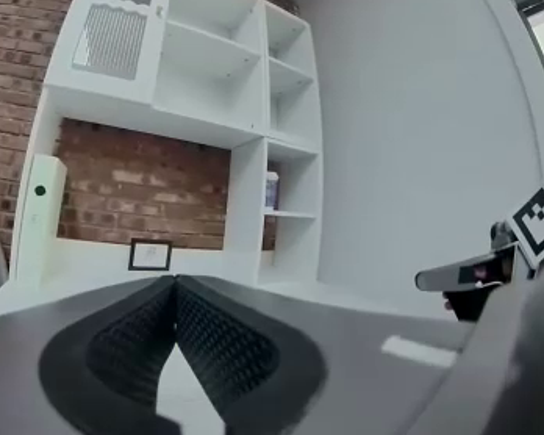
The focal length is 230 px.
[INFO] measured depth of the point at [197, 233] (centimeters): 98.1
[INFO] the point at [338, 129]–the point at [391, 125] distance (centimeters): 30.1
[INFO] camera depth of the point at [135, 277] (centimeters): 67.1
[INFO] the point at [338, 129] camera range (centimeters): 133.4
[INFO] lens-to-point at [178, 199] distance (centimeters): 91.1
